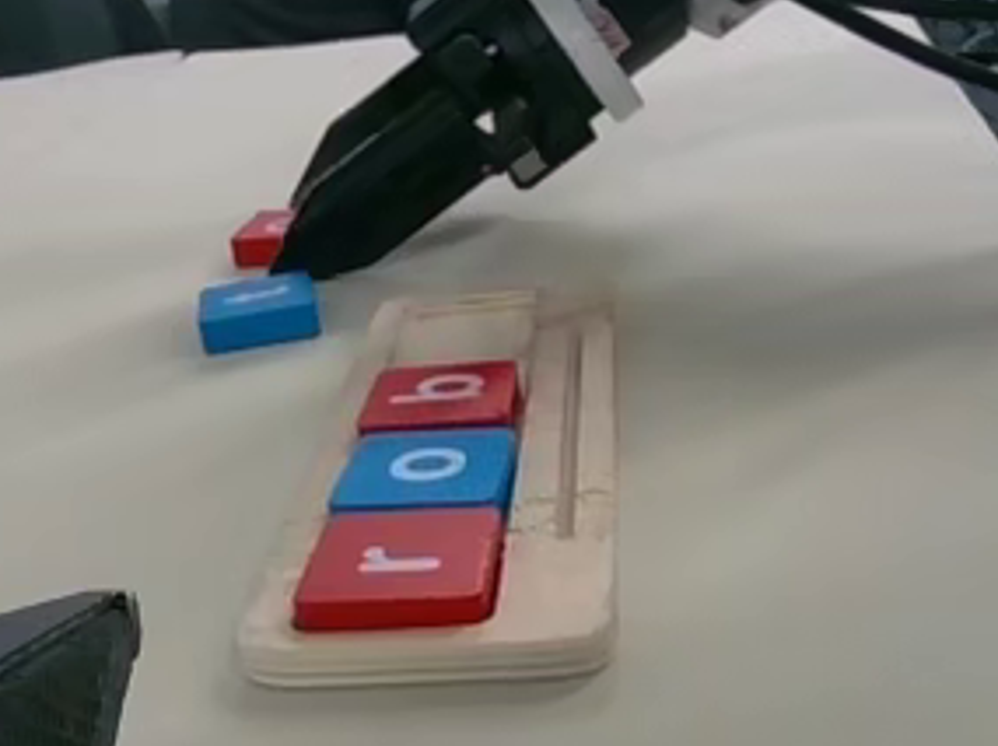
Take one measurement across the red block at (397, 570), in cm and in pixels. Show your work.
Real size ≈ 3.4 cm
Edge pixels: (307, 575), (499, 565)
Size in the image = √((499 − 307)² + (575 − 565)²) = 192 px
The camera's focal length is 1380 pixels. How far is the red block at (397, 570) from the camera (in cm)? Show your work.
Distance from the camera = focal length × real size ÷ size in the image = 1380 × 3.4 ÷ 192 = 24.4 cm
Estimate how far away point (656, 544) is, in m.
0.268
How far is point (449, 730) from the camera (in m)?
0.226
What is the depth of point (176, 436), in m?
0.338
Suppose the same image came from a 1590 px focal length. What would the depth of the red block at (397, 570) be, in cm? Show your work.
Distance from the camera = focal length × real size ÷ size in the image = 1590 × 3.4 ÷ 192 = 28.2 cm
